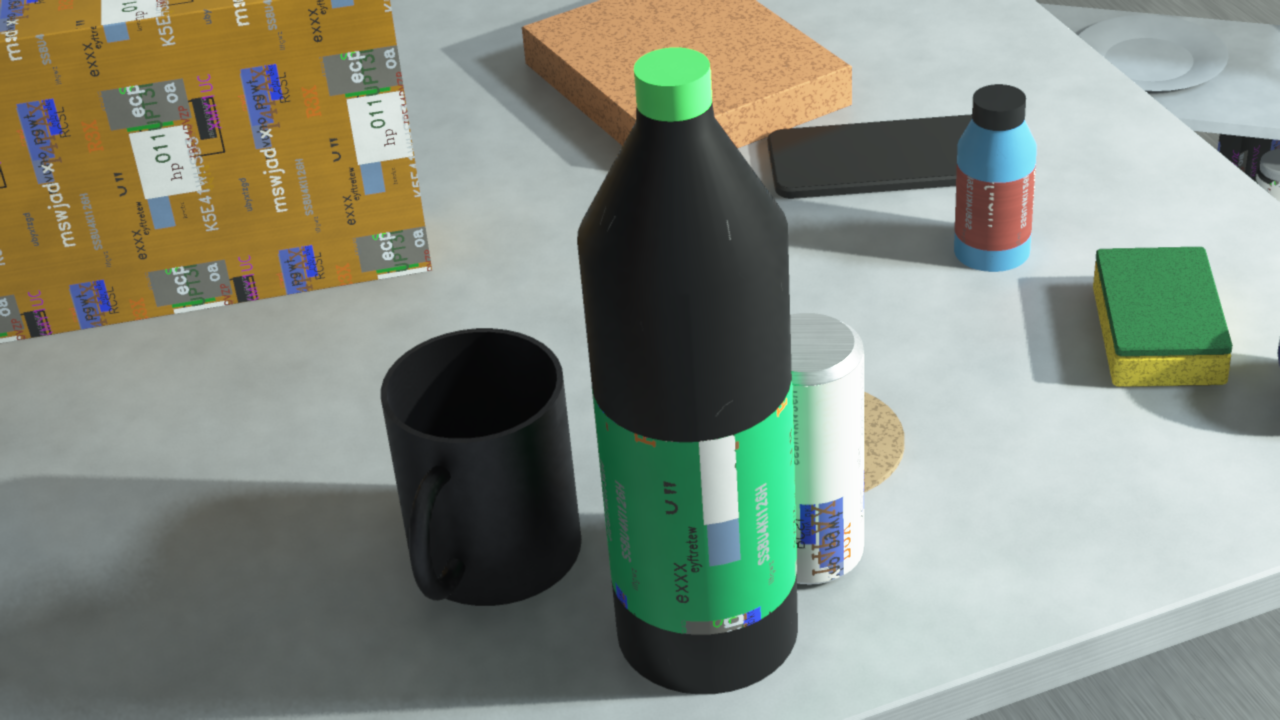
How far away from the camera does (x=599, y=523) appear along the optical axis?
1.058 m

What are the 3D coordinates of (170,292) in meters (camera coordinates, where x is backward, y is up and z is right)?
(-1.218, 0.040, -0.279)

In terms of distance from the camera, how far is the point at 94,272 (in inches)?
47.23

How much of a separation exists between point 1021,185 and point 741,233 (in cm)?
40.0

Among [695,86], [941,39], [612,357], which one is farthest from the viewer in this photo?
[941,39]

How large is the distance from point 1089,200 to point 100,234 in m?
0.594

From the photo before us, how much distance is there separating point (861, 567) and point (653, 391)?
21.8cm

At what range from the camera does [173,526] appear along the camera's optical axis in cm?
107.8

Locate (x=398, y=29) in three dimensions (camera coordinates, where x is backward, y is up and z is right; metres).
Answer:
(-1.491, 0.241, -0.176)

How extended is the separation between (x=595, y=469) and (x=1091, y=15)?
5.622 feet

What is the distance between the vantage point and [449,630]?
1.004 metres

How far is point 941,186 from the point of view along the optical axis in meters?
1.280

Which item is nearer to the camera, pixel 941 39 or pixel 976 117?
pixel 976 117

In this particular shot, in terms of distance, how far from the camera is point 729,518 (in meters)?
0.894

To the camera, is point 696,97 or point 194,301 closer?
point 696,97

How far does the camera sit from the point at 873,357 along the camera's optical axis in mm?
1152

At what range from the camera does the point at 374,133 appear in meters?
1.181
